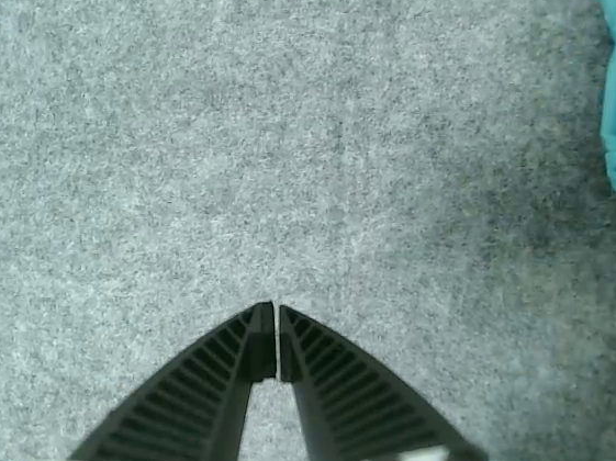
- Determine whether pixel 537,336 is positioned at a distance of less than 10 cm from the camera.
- no
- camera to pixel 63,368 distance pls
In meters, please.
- about 0.234 m
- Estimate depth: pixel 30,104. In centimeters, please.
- about 22.6 cm
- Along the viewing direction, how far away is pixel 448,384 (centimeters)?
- about 21.1 cm
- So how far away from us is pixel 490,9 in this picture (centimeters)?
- about 20.2 cm
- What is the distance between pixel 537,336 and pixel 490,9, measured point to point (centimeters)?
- about 13.3 cm
